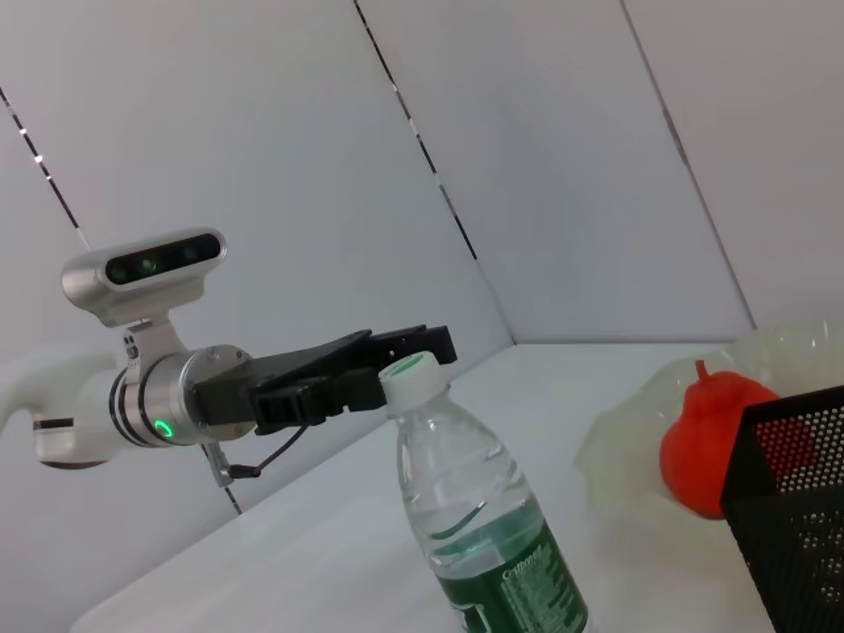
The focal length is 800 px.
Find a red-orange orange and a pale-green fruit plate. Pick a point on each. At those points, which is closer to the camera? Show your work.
Red-orange orange: at (702, 442), depth ≈ 45.4 cm
Pale-green fruit plate: at (620, 442), depth ≈ 52.8 cm
Comparison: 45.4 < 52.8
Closer: red-orange orange
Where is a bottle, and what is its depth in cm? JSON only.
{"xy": [484, 526], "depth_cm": 36.2}
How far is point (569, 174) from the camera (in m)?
0.789
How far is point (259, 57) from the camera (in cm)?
91.0
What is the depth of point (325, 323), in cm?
94.7
